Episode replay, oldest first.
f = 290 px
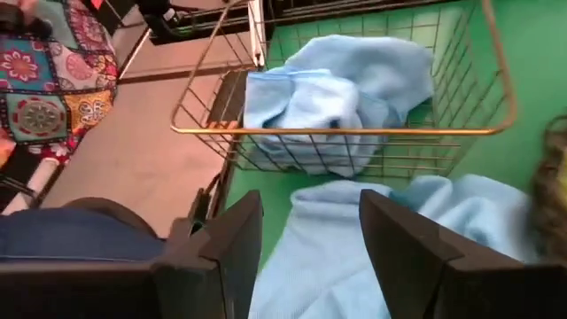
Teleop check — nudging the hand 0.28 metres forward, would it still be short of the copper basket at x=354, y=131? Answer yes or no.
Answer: no
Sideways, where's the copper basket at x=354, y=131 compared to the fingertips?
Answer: right by 0.049 metres
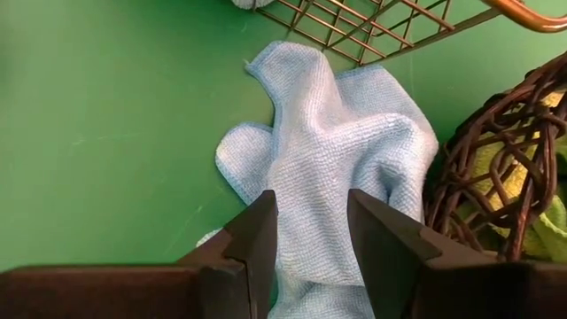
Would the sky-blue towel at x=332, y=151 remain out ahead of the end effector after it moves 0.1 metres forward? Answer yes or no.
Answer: no
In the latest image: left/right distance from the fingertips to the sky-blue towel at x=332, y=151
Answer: right by 0.016 metres
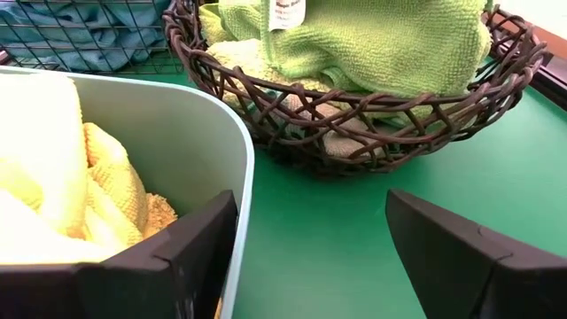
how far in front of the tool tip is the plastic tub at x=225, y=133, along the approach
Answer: 0.033 metres
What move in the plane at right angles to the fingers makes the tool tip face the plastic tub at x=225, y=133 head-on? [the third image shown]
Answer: left by 0.037 metres, then up by 0.020 metres
